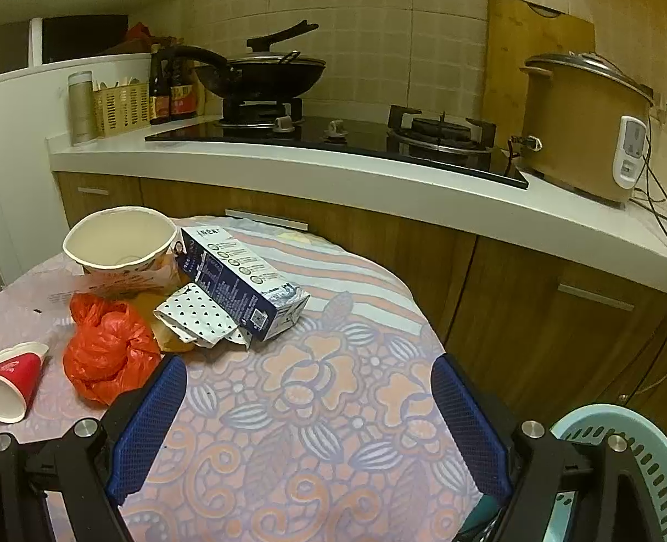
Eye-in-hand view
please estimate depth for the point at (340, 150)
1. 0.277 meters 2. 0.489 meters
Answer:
2
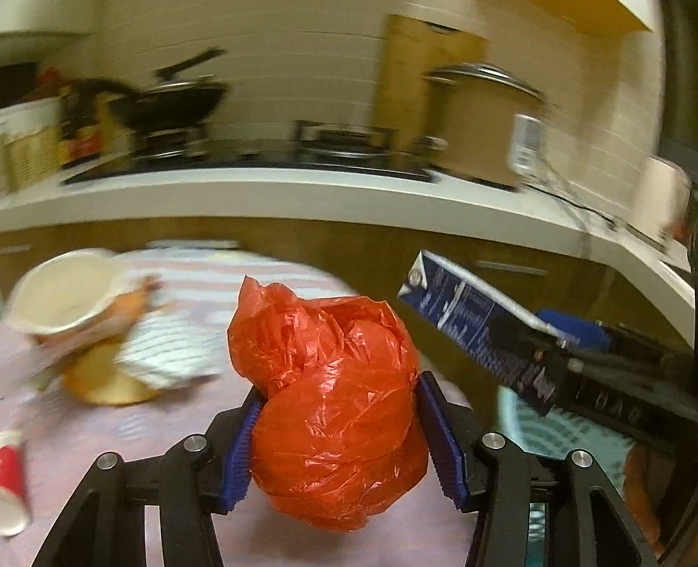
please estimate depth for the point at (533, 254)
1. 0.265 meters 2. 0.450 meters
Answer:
2
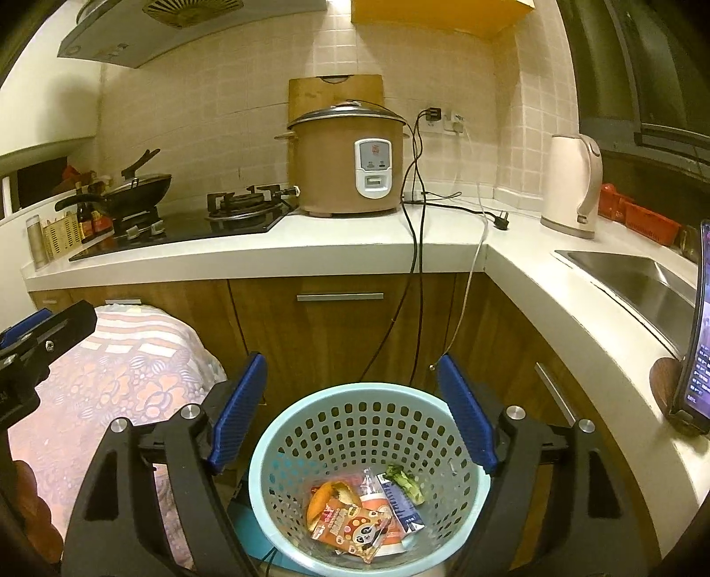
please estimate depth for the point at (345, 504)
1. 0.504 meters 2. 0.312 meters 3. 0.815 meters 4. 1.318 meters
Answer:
2
